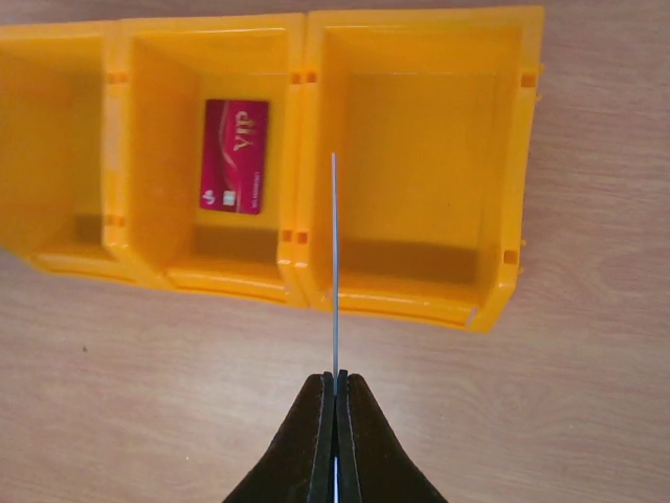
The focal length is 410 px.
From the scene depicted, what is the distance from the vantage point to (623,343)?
0.898 ft

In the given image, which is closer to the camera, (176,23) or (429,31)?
(429,31)

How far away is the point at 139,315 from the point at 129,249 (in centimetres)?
11.8

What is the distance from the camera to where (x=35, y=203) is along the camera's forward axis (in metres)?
0.324

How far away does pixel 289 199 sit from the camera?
0.233 m

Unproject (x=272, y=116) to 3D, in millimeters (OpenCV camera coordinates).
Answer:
(-45, -99, 310)

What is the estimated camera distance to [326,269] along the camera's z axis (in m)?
0.266

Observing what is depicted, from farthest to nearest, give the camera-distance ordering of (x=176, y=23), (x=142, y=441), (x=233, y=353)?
1. (x=142, y=441)
2. (x=233, y=353)
3. (x=176, y=23)

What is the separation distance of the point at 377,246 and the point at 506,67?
5.53 inches

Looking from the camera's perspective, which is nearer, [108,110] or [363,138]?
[108,110]

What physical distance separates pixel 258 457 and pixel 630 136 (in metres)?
0.367

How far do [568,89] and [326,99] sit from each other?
0.161m

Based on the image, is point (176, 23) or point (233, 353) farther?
point (233, 353)

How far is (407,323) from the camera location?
0.306 metres

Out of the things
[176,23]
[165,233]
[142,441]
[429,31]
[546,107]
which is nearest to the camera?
[429,31]

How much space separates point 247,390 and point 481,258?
216mm

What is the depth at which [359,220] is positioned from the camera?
305mm

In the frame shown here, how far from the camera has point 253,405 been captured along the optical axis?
1.130 feet

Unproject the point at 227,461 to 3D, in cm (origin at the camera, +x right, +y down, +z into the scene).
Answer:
(-9.1, 18.6, 35.6)

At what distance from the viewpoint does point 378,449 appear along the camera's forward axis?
6.1 cm

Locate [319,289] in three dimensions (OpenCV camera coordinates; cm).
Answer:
(-0.8, 2.6, 25.9)

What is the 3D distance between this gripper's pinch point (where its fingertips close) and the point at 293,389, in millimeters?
254

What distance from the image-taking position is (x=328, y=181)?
0.836 ft

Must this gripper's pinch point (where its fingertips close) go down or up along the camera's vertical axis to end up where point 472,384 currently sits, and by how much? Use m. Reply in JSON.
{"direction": "down", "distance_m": 0.065}

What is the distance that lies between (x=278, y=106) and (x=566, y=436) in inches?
12.47

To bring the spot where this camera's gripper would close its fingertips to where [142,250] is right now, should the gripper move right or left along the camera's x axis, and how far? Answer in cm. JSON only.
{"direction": "left", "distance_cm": 12.8}

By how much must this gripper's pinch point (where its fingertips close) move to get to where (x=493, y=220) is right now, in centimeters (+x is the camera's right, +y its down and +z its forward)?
(9.2, -5.0, 13.9)
